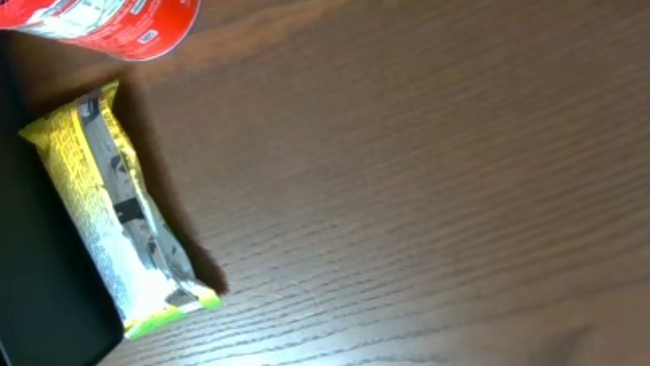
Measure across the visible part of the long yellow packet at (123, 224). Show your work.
True span ≈ 11.7 cm
Edge pixels: (67, 105), (169, 321)
Apparent span = √((169 - 67)² + (321 - 105)²) = 239 px
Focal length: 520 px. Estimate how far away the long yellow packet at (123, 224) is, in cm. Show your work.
Depth = focal length · true span / apparent span = 520 · 11.7 / 239 = 25.5 cm
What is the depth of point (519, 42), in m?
0.24
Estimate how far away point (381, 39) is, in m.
0.24
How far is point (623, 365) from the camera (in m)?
0.27
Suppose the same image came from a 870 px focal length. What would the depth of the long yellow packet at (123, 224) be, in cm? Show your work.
Depth = focal length · true span / apparent span = 870 · 11.7 / 239 = 42.6 cm
